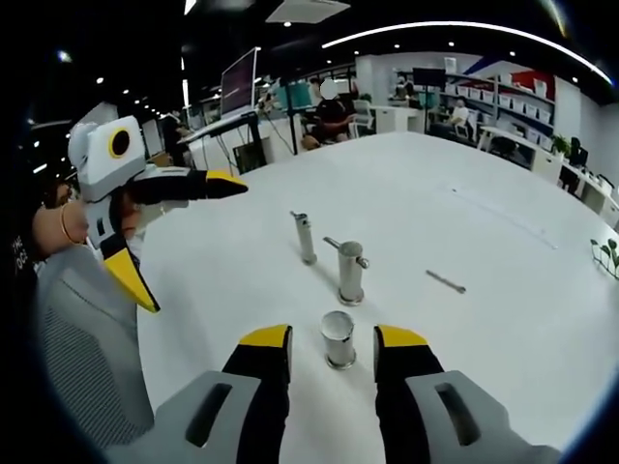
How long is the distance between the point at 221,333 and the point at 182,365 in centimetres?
6.0

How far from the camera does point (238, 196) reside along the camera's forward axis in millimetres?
422

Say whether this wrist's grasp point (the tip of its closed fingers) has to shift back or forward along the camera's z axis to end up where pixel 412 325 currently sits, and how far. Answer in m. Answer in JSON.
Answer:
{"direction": "forward", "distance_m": 0.038}

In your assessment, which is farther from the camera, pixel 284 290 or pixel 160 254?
pixel 160 254

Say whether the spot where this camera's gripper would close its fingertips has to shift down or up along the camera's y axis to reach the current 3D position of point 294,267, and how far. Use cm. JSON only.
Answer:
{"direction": "up", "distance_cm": 2.5}

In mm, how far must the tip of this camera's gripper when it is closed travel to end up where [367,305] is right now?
74

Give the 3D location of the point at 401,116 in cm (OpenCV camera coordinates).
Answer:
(135.6, -204.5, 287.3)

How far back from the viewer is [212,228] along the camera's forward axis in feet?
1.084

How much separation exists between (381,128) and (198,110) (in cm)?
410.6

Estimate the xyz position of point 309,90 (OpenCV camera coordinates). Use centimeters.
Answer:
(-11.6, -128.5, 147.0)

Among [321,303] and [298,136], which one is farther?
[298,136]

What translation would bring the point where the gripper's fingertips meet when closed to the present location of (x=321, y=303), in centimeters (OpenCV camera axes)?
(-0.5, 0.4, 7.1)

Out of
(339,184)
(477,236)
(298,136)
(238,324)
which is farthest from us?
(298,136)

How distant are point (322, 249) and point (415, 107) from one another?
4.438 m

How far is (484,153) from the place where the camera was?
62.6 cm

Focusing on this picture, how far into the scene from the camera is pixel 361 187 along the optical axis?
1.289ft

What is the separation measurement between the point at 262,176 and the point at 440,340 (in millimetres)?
515

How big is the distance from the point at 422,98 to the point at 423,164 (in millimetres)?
3766

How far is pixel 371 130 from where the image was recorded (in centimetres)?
325.7

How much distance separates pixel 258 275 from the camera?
233mm

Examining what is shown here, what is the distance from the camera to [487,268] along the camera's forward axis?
0.195 metres

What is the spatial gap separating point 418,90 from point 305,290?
184.61 inches

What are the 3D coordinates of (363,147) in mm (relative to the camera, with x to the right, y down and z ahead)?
(139, -303, 642)

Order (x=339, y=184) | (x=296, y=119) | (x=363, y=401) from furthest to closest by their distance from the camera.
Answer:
(x=296, y=119)
(x=339, y=184)
(x=363, y=401)

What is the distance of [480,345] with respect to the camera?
0.127 m

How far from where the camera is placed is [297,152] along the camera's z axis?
6.101 feet

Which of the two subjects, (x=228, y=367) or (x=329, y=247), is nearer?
(x=228, y=367)
